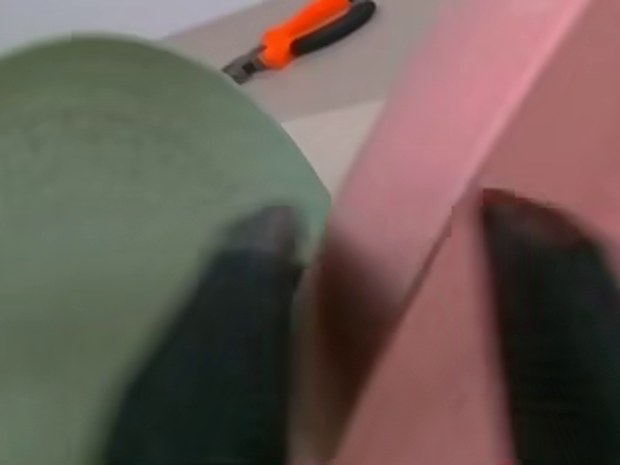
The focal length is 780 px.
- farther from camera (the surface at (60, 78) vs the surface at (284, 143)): The surface at (284, 143)
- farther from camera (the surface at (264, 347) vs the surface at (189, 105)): The surface at (189, 105)
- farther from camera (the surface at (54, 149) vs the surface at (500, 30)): The surface at (54, 149)
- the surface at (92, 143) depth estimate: 16.1 cm
